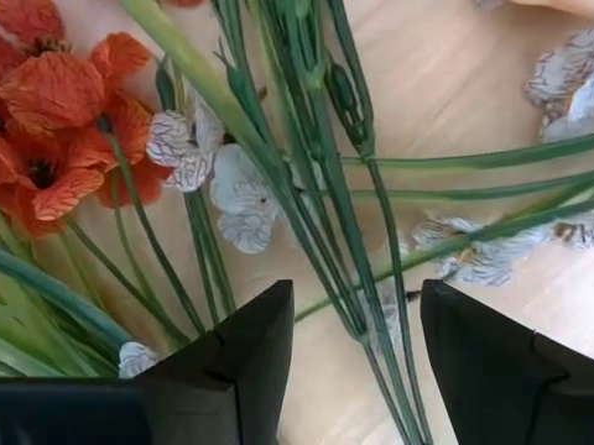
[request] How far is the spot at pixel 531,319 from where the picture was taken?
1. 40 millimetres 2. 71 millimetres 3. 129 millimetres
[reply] 3. 129 millimetres
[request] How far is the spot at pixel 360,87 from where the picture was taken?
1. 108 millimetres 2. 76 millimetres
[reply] 1. 108 millimetres
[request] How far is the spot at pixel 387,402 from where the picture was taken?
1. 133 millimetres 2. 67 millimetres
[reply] 1. 133 millimetres
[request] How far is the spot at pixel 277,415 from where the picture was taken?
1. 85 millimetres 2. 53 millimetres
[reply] 1. 85 millimetres
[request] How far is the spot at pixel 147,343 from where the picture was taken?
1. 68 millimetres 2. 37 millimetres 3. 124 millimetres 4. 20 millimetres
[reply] 3. 124 millimetres
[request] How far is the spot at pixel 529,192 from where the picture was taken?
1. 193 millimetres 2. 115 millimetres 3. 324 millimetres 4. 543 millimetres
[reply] 2. 115 millimetres
